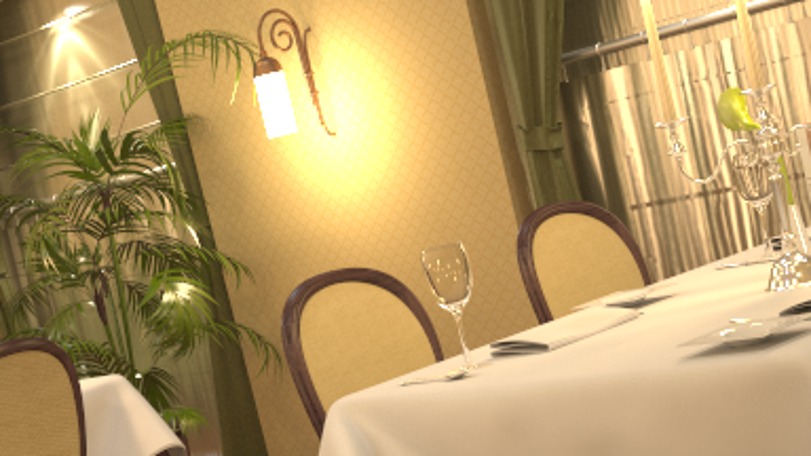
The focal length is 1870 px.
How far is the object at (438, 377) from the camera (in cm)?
335.7
